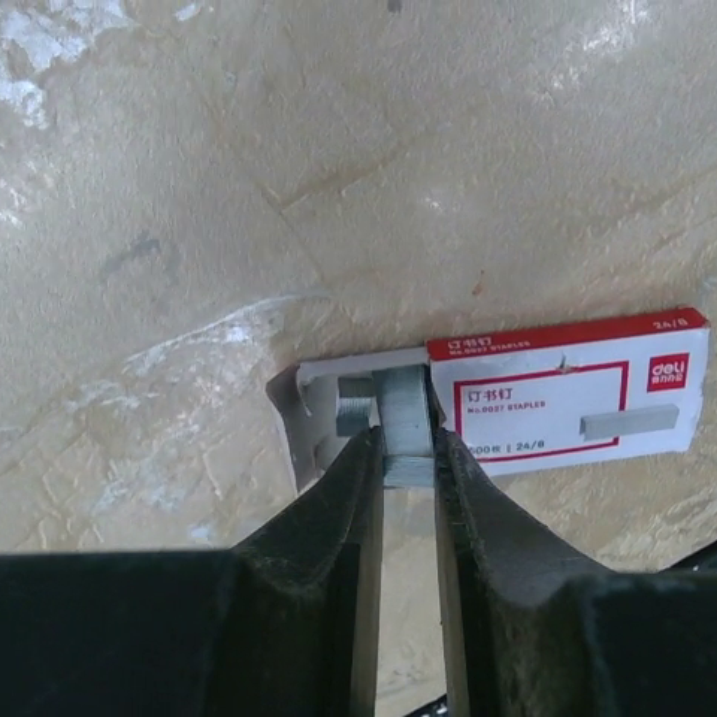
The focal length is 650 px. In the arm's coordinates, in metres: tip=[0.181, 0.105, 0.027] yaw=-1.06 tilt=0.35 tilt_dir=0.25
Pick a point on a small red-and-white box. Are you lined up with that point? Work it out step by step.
Small red-and-white box: pixel (569, 395)
Spot straight below the gripper: (402, 442)
Error right in the image ≈ 0.041 m
Error up in the image ≈ 0.014 m
Image right, in the arm's axes = (cos(yaw), sin(yaw)) = (cos(-1.06), sin(-1.06)) = (0.489, -0.872)
Image up, in the arm's axes = (-sin(yaw), cos(yaw)) = (0.872, 0.489)
Move = error right × image right + error up × image up = 0.041 × (0.489, -0.872) + 0.014 × (0.872, 0.489) = (0.032, -0.029) m
Goal = tip + move = (0.181, 0.105) + (0.032, -0.029) = (0.213, 0.076) m
Distance to move = √(0.032² + (-0.029)²) = 0.043 m
Lined up (within 0.02 m)? 0.043 ≥ 0.02, so no
